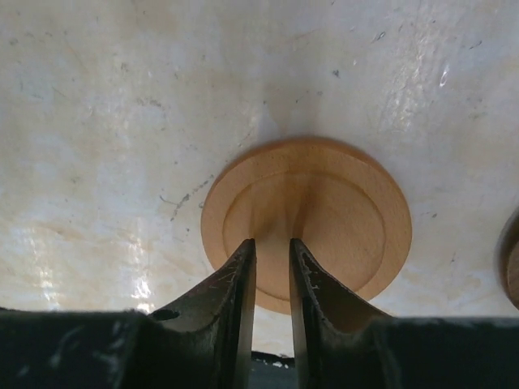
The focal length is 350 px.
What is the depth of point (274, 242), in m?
0.154
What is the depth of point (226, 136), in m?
0.137
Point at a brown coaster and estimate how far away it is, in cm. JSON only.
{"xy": [304, 190], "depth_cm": 14.0}
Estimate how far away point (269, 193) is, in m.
0.143
